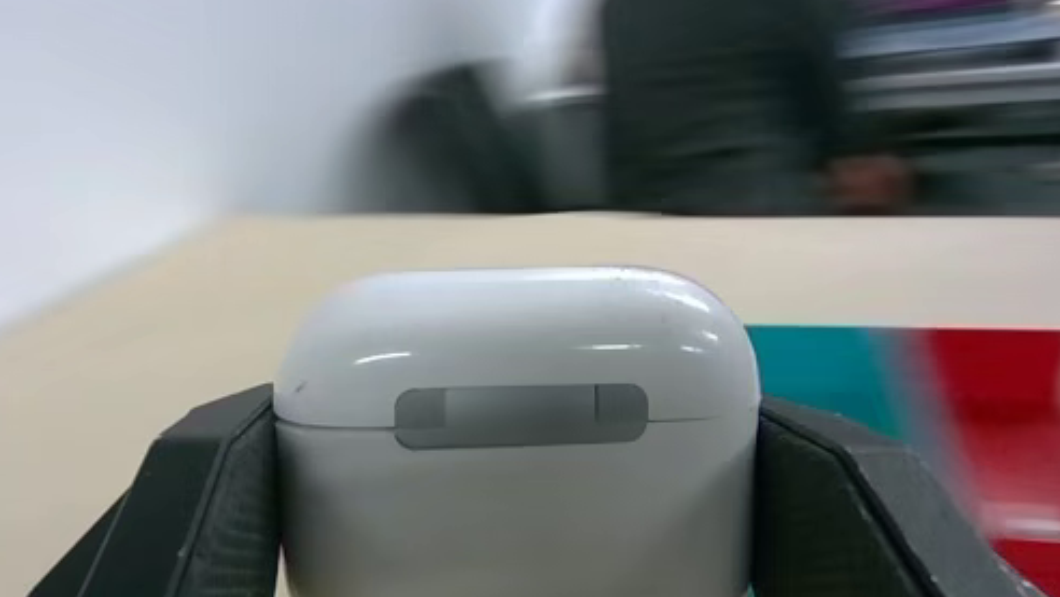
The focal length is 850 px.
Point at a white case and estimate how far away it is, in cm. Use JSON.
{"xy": [515, 468], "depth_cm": 8.6}
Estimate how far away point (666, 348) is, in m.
0.085
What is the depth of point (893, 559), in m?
0.064
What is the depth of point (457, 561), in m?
0.087
